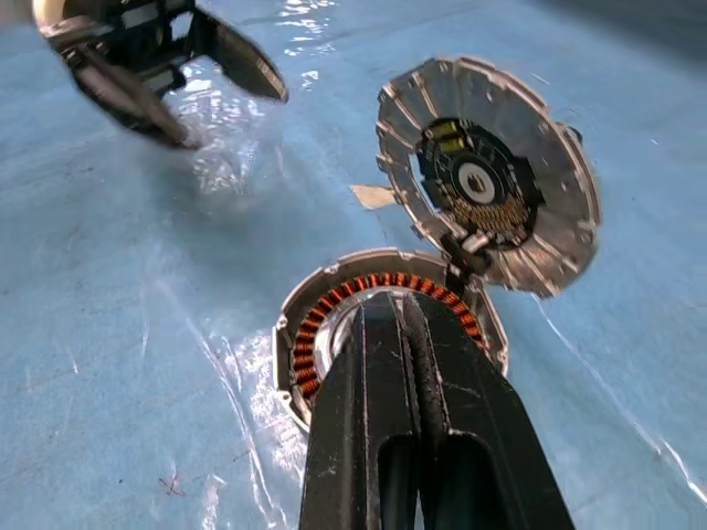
1. Measure the surface at [345, 71] to the surface at [618, 451], straight line. A rough figure will do. Say it as you would aloud.
Thirty-five centimetres.
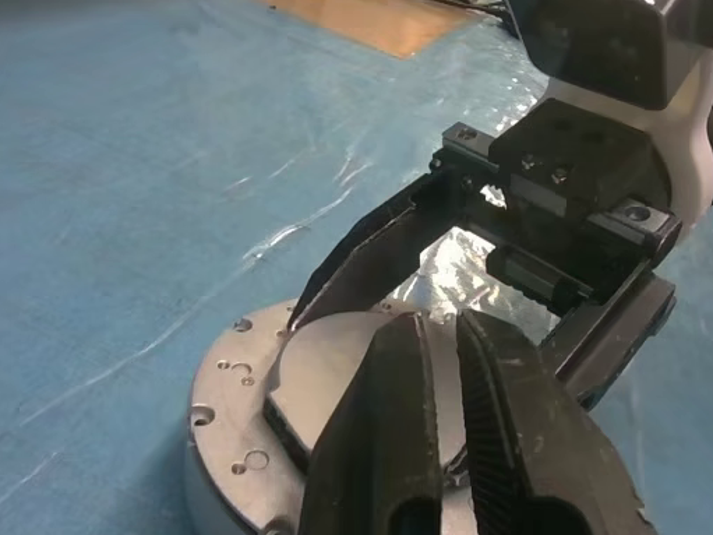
2. Measure the surface at [575, 73] to the surface at [508, 194], straight line. A rough figure will do. Say it as you would aloud.
Four centimetres.
